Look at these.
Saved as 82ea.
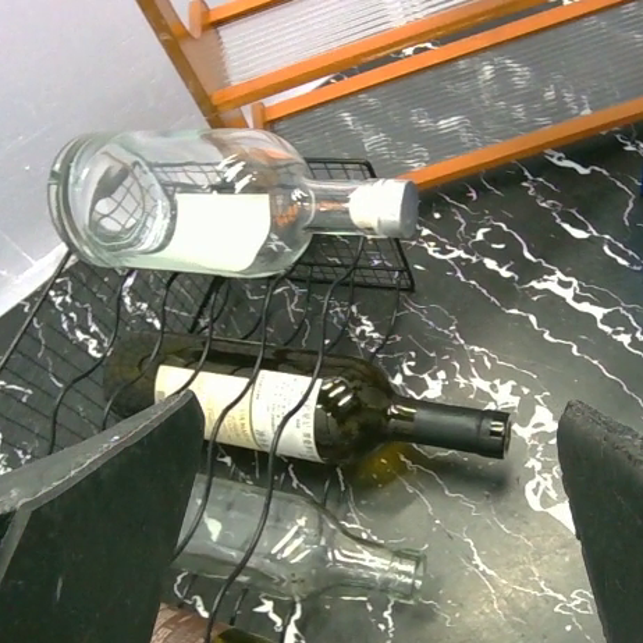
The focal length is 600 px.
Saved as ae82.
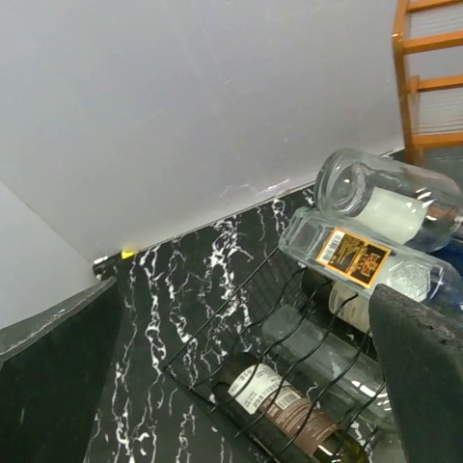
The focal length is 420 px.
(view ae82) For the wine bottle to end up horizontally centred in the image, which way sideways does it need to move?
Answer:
left
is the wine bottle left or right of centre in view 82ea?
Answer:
left
